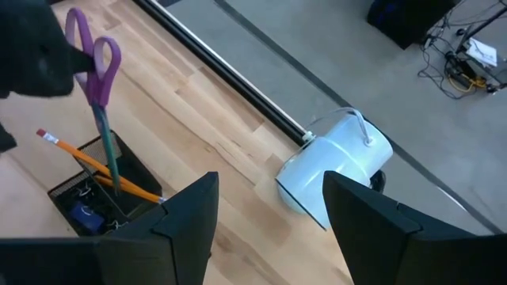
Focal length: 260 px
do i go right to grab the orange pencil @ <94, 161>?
no

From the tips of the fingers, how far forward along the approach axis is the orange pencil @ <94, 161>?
20.9 cm

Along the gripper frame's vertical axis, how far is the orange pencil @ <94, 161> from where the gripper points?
8.7 cm down

